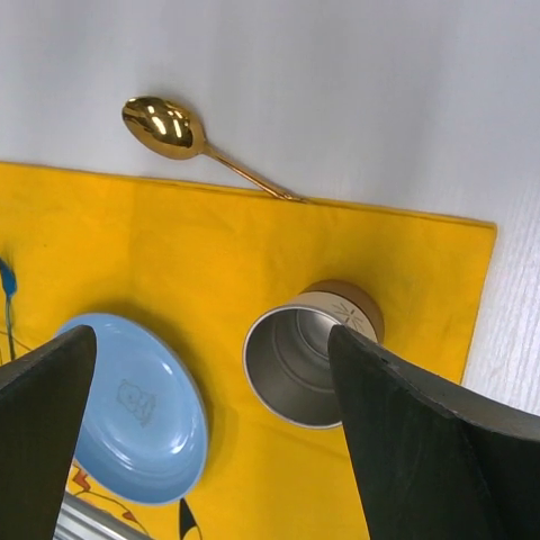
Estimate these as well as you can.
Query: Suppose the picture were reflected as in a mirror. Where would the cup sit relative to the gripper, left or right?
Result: left
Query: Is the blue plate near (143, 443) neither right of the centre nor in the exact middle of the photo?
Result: yes
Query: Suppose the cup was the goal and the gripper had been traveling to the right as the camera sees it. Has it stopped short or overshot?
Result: stopped short
